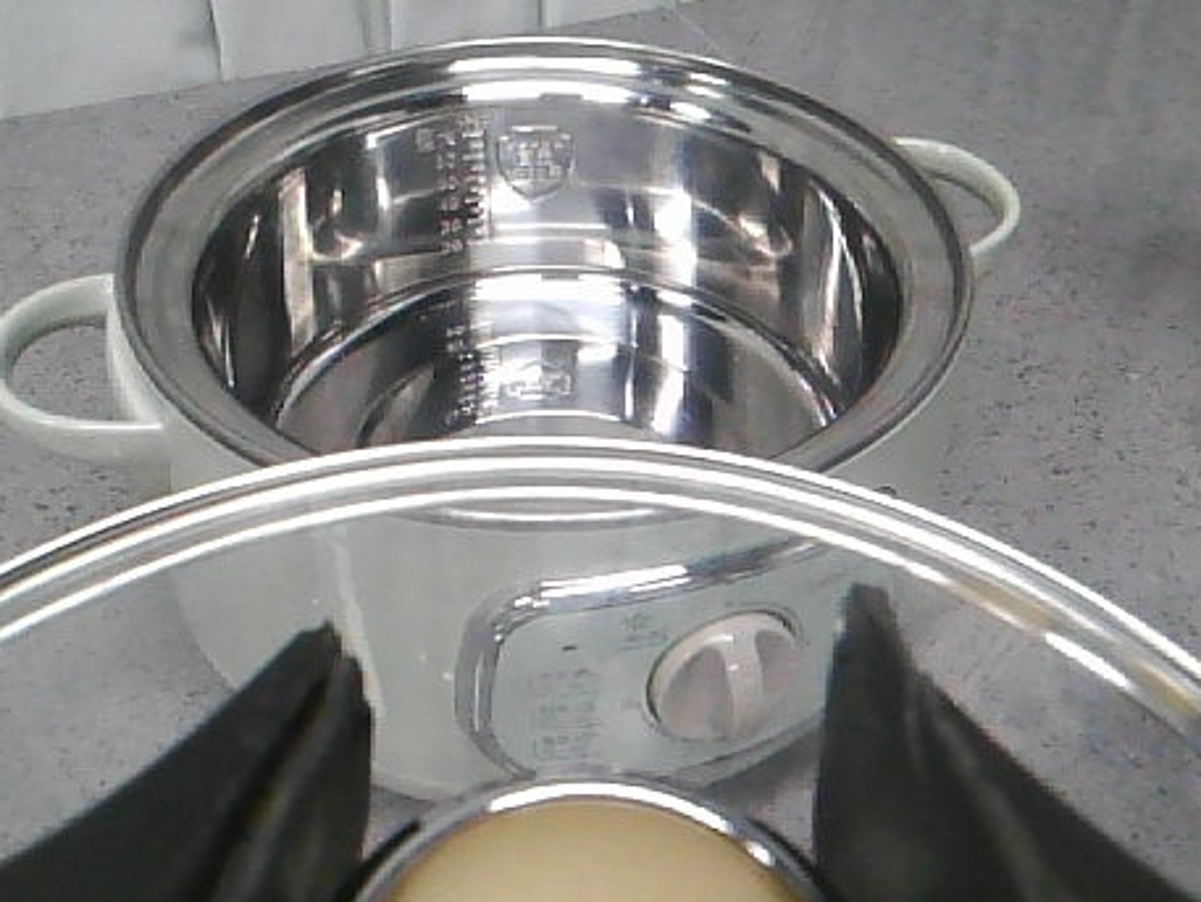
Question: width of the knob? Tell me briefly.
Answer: Probably around 1.5 inches.

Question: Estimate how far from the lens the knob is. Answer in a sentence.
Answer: I'd estimate 12.2 inches.

